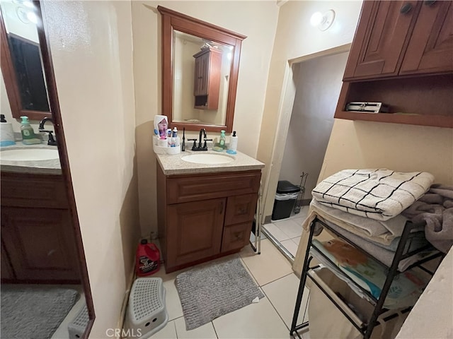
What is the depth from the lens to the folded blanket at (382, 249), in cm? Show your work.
Edges: (327, 224), (426, 241)
True size across the line of sight ≈ 34.4 cm
Apparent size = √((426 - 327)² + (241 - 224)²) = 100 px
Focal length ≈ 180 px
Distance from the camera = focal length · true size / apparent size = 180 · 34.4 / 100 = 61.9 cm
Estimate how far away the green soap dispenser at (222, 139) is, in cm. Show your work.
Edges: (222, 129), (222, 149)
True size across the line of sight ≈ 18.5 cm
Apparent size = 149 - 129 = 20 px
Distance from the camera = focal length · true size / apparent size = 180 · 18.5 / 20 = 166.5 cm
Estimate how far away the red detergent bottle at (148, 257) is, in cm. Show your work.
Edges: (144, 238), (144, 276)
True size across the line of sight ≈ 28.5 cm
Apparent size = 276 - 238 = 38 px
Distance from the camera = focal length · true size / apparent size = 180 · 28.5 / 38 = 135.0 cm
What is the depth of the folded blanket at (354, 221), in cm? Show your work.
Edges: (308, 214), (402, 231)
True size across the line of sight ≈ 32.1 cm
Apparent size = √((402 - 308)² + (231 - 214)²) = 96 px
Distance from the camera = focal length · true size / apparent size = 180 · 32.1 / 96 = 60.2 cm
